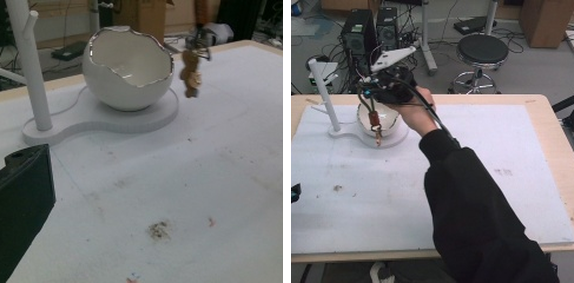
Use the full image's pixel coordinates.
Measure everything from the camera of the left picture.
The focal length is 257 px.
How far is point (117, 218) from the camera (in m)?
0.256
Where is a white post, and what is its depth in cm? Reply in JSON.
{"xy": [32, 71], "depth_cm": 29.7}
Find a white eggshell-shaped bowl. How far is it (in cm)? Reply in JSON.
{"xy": [127, 71], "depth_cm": 42.7}
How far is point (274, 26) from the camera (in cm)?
337.8
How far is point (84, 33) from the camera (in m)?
2.261
